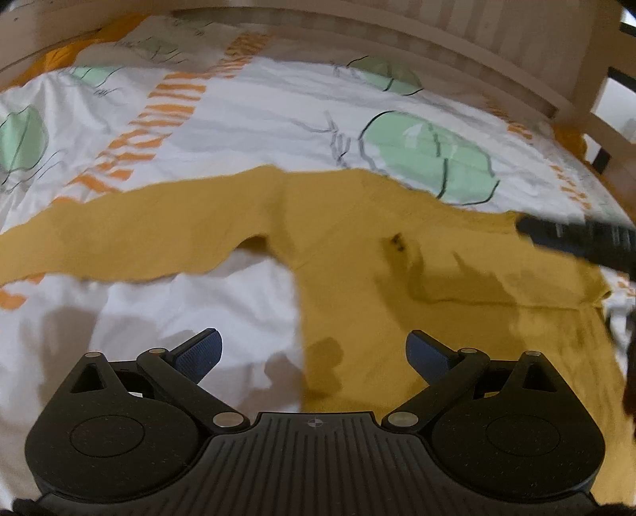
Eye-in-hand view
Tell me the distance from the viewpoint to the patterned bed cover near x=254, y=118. ~37.8 cm.
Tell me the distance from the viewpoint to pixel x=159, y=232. ~20.3 cm.
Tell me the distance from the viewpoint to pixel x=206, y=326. ~17.2 cm.
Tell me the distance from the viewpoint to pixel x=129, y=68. ~38.1 cm.
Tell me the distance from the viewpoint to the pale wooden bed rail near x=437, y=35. ~73.8 cm.
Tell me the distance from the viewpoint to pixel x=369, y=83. ~61.3 cm.
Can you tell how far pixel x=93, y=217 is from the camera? ~20.2 cm.
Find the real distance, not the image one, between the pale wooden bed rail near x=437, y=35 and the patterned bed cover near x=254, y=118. ~87.3 cm.
